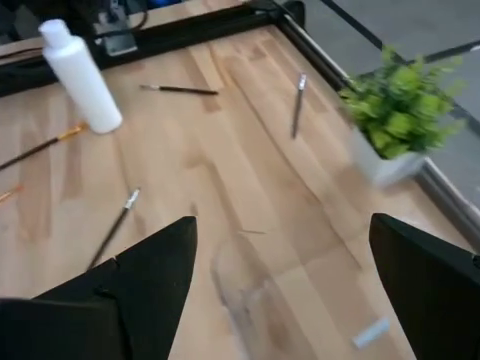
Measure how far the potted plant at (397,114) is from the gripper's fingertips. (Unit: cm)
23.7

